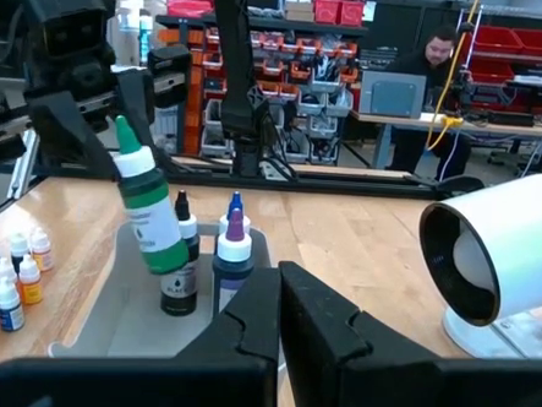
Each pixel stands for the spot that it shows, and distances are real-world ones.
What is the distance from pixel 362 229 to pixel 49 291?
0.428 meters

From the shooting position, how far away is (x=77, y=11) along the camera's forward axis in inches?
10.23

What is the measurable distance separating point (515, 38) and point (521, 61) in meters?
0.212

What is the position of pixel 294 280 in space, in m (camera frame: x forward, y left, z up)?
(0.092, -0.005, -0.018)

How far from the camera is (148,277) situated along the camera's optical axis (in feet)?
1.275

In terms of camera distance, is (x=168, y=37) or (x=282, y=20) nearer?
(x=282, y=20)

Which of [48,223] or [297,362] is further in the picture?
[48,223]

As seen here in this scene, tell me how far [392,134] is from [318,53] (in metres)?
0.747

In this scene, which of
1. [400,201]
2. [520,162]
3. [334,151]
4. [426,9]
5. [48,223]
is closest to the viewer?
[48,223]

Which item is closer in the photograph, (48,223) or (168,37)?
(48,223)

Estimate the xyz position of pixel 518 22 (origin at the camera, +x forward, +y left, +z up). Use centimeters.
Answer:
(405.2, -237.1, 174.0)

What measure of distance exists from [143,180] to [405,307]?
30.9cm

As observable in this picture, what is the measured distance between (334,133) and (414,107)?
17.41 inches

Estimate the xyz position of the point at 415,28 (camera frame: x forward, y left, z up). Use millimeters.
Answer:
(3544, -1231, 1496)

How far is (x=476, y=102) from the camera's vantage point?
2839 mm

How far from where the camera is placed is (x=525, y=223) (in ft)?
1.027

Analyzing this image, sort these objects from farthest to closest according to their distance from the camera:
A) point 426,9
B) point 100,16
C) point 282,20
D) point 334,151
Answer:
point 426,9
point 334,151
point 282,20
point 100,16

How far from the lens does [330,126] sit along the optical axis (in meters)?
2.244

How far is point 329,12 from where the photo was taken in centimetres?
211.4

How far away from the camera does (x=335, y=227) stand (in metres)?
0.605

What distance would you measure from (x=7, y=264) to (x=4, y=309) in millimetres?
49

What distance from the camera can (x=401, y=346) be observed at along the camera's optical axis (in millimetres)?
63

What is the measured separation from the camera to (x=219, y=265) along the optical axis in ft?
1.033
